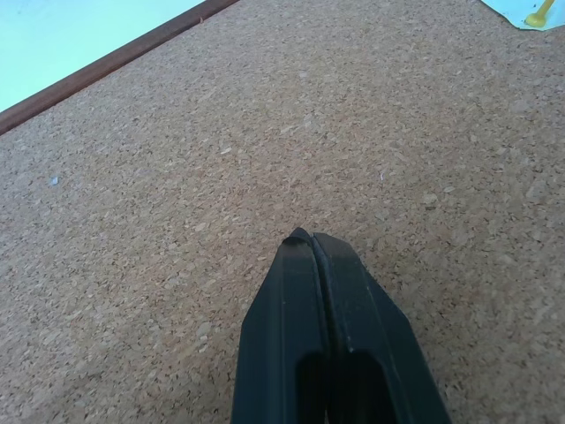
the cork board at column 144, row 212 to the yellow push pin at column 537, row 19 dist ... 17.7 cm
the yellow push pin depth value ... 14.3 cm
